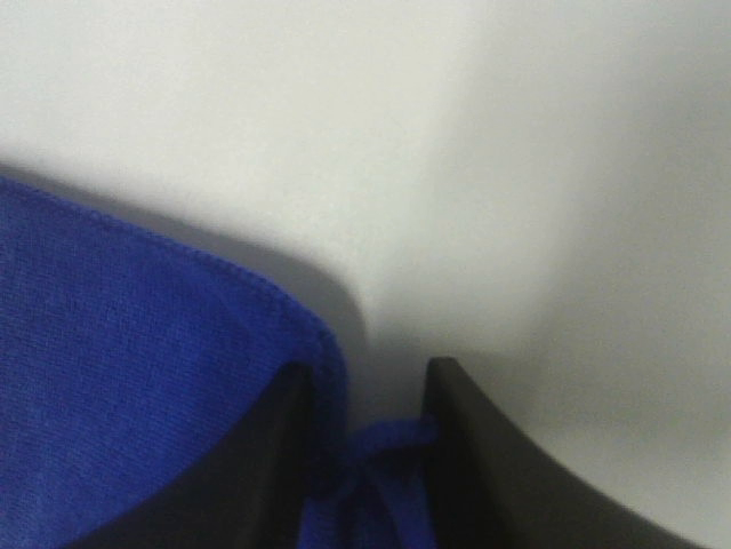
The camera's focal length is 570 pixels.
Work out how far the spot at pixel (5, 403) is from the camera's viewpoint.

About 118 mm.

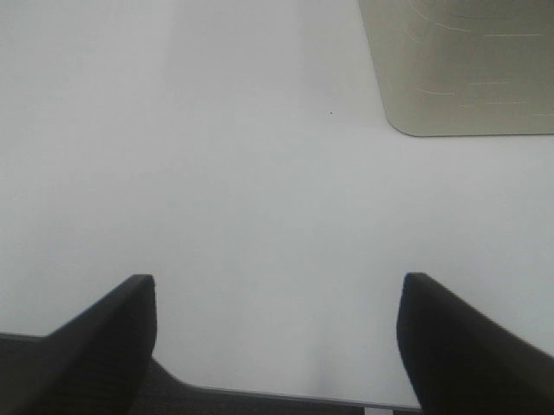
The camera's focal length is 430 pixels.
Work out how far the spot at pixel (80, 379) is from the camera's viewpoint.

About 76 mm.

